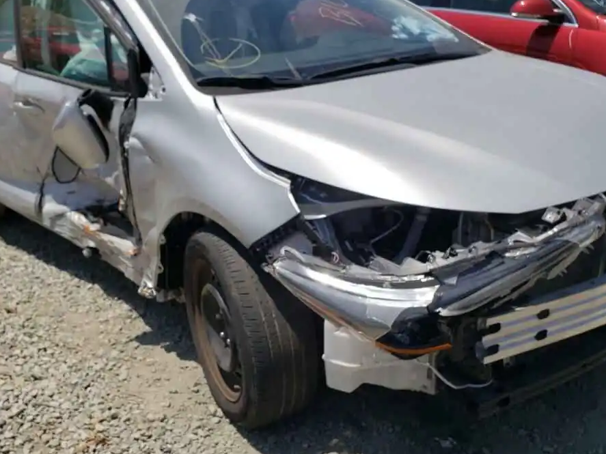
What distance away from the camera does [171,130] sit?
3.29 meters

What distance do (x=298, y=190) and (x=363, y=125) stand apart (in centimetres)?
33

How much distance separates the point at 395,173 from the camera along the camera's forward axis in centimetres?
272

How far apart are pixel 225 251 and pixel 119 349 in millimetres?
1157

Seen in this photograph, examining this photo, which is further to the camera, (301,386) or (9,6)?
(9,6)

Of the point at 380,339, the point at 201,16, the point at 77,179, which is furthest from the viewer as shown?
the point at 77,179

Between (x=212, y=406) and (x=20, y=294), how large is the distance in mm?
1692

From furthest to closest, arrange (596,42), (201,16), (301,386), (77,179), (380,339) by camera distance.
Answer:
(596,42) → (77,179) → (201,16) → (301,386) → (380,339)

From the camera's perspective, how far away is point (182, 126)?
324cm

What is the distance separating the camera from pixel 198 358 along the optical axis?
3586 mm

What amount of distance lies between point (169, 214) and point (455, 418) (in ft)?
4.43

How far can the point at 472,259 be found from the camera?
2603mm

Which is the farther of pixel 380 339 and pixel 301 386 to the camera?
pixel 301 386

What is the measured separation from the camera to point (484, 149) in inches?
112

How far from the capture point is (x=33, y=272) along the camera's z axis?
492 centimetres

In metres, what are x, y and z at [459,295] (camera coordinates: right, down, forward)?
(0.46, 0.20, 2.52)

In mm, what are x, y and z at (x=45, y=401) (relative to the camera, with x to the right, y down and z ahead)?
(-1081, 731, 3582)

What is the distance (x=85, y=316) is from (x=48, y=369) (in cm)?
54

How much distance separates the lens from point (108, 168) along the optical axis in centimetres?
389

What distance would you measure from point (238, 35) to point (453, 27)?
1.23 metres

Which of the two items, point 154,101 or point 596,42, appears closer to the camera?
point 154,101

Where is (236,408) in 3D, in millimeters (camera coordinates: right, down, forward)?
(-254, 690, 3242)

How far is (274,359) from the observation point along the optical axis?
2976 mm
